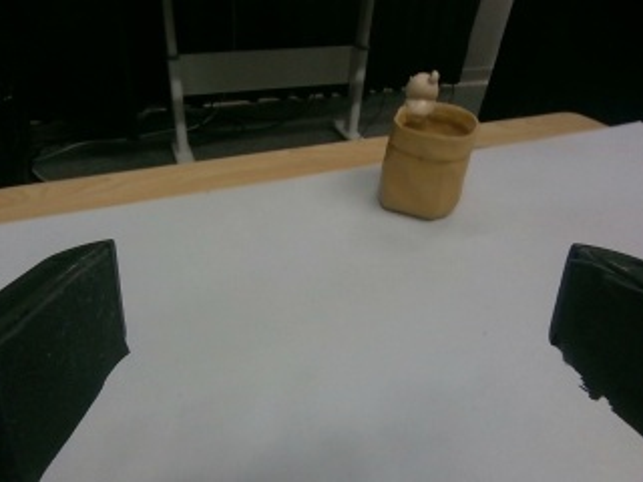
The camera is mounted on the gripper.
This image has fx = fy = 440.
How wide does the hand have to open to take the tan bag-shaped cup @ 429,145? I need it in cm. Something like 6.3 cm.
Longest side of the tan bag-shaped cup @ 429,145 — how long? I need it in cm. About 10.4 cm.
what depth is the tan bag-shaped cup @ 429,145 at
I need it in cm. It's roughly 33.2 cm from the lens.
